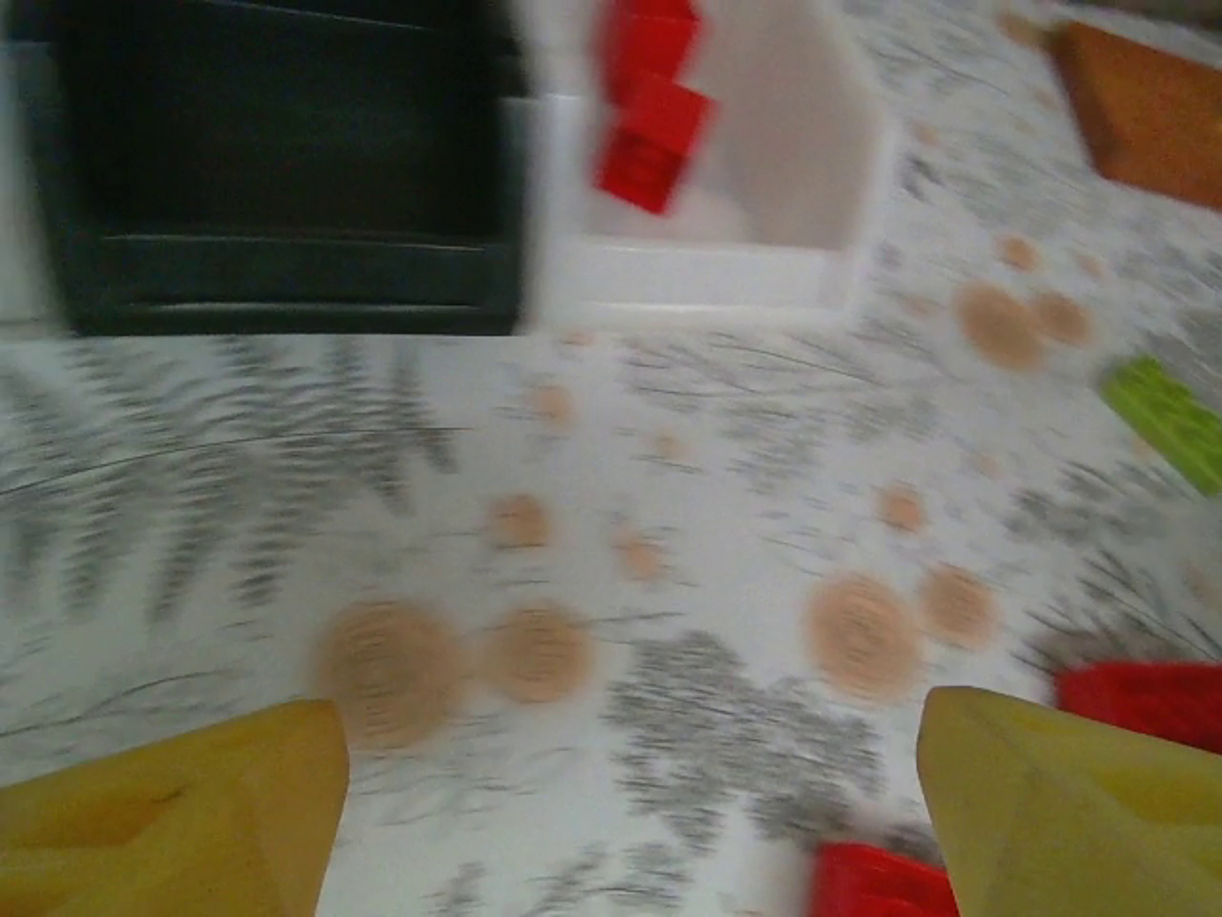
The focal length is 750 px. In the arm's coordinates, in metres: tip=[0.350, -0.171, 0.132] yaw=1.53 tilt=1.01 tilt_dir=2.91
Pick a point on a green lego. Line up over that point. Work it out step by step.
Green lego: at (1165, 423)
Spot straight below the gripper: (498, 811)
Gap right in the image ~ 0.274 m
Gap up in the image ~ 0.155 m
Image right, in the arm's axes = (cos(yaw), sin(yaw)) = (cos(1.53), sin(1.53)) = (0.041, 0.999)
Image up, in the arm's axes = (-sin(yaw), cos(yaw)) = (-0.999, 0.041)
Move = gap right * image right + gap up * image up = 0.274 * (0.041, 0.999) + 0.155 * (-0.999, 0.041) = (-0.144, 0.280) m
New position = tip + move = (0.350, -0.171) + (-0.144, 0.280) = (0.206, 0.109) m
Length of the move = sqrt((-0.144)**2 + 0.280**2) = 0.315 m
Already lined up (within 0.02 m)? 0.315 >= 0.02, so no
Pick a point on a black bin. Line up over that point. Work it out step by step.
Black bin: at (289, 172)
Spot straight below the gripper: (498, 811)
Gap right in the image ~ -0.089 m
Gap up in the image ~ 0.196 m
Image right, in the arm's axes = (cos(yaw), sin(yaw)) = (cos(1.53), sin(1.53)) = (0.041, 0.999)
Image up, in the arm's axes = (-sin(yaw), cos(yaw)) = (-0.999, 0.041)
Move = gap right * image right + gap up * image up = -0.089 * (0.041, 0.999) + 0.196 * (-0.999, 0.041) = (-0.199, -0.081) m
New position = tip + move = (0.350, -0.171) + (-0.199, -0.081) = (0.151, -0.252) m
Length of the move = sqrt((-0.199)**2 + (-0.081)**2) = 0.215 m
Already lined up (within 0.02 m)? 0.215 >= 0.02, so no
